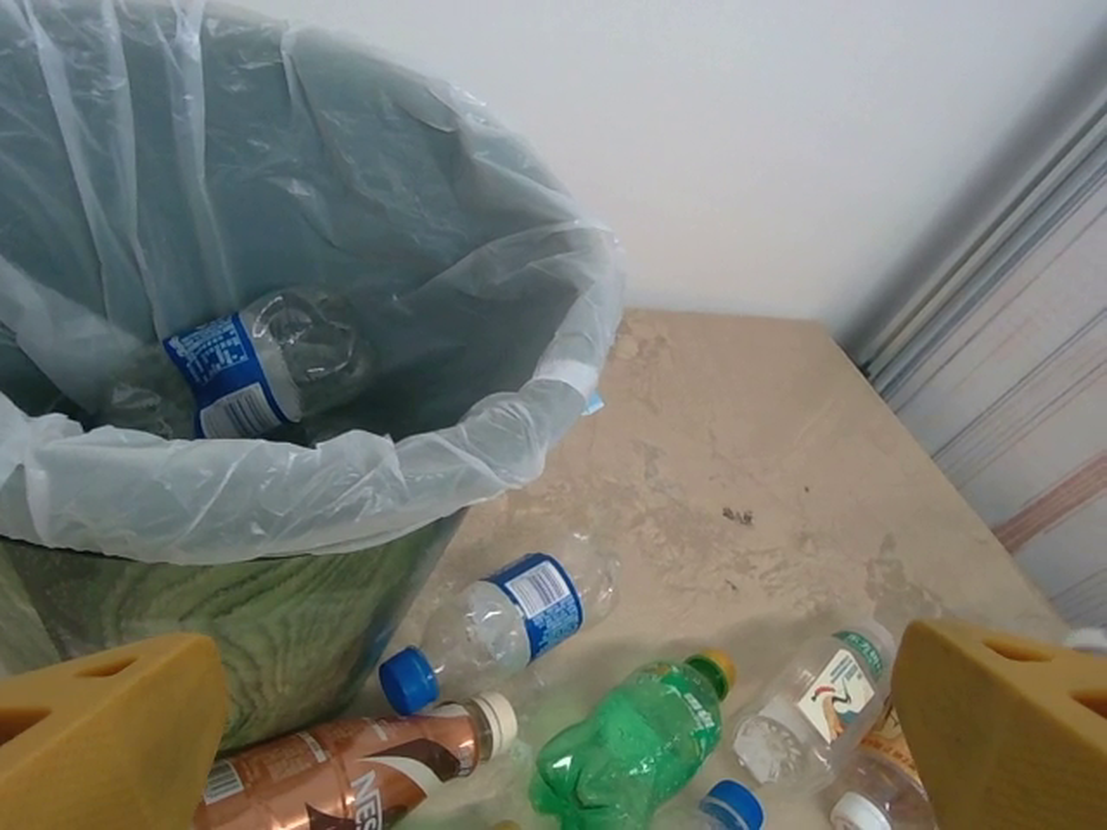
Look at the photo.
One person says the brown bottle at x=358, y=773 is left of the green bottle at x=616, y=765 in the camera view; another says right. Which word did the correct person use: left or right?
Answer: left
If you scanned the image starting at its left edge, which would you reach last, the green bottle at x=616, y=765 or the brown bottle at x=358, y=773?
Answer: the green bottle
